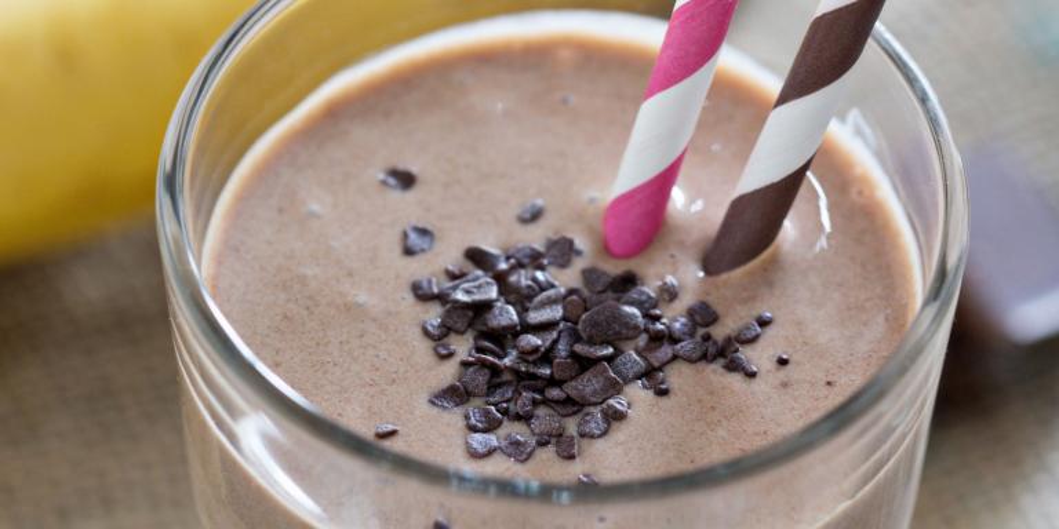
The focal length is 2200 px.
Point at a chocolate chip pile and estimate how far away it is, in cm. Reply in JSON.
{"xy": [560, 345], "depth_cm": 20.9}
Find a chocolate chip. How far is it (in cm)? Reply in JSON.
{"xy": [593, 385], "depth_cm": 20.6}
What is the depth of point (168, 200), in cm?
20.3
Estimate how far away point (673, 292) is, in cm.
21.7
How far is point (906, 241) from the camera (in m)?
0.23
